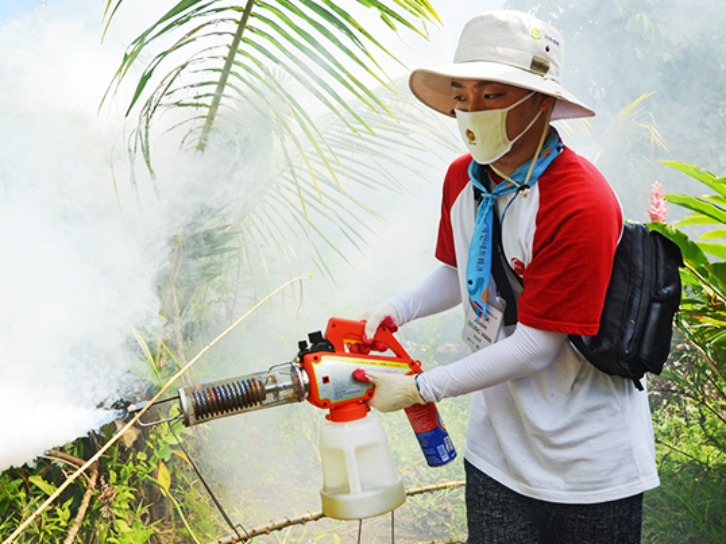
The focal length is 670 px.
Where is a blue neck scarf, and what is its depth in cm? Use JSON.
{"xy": [487, 220], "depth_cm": 129.4}
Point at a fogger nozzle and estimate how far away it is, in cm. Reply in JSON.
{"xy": [243, 393], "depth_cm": 125.4}
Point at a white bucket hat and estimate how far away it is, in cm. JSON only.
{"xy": [502, 62], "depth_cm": 121.6}
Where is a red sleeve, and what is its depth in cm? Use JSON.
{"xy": [571, 249], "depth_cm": 113.3}
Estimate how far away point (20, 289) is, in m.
1.64
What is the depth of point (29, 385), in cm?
154.6
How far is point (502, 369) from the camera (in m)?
1.21
